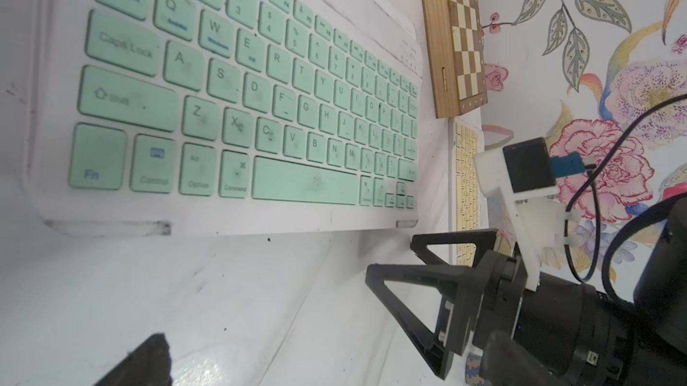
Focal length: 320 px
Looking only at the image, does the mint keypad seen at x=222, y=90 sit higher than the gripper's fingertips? Yes.
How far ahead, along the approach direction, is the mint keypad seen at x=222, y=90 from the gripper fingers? In the pointing direction, the distance still to close between the jaws and the mint keypad seen at x=222, y=90 is 7.8 cm.
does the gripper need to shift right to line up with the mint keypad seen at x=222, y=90 No
